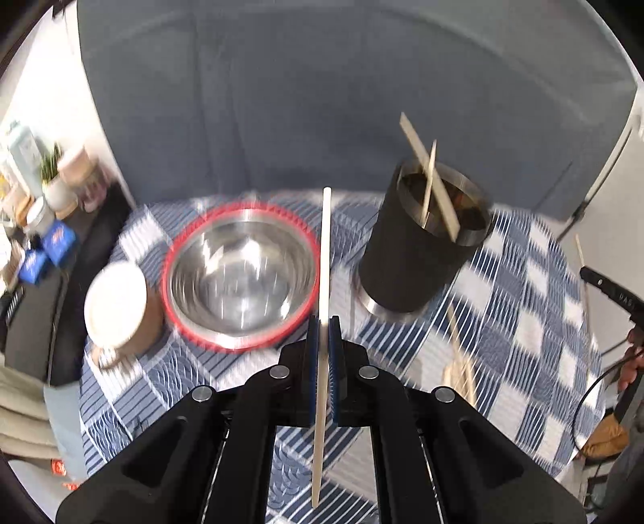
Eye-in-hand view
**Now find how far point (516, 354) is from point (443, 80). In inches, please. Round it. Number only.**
17

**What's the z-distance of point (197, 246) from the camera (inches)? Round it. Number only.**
11

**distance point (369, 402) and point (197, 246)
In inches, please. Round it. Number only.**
11

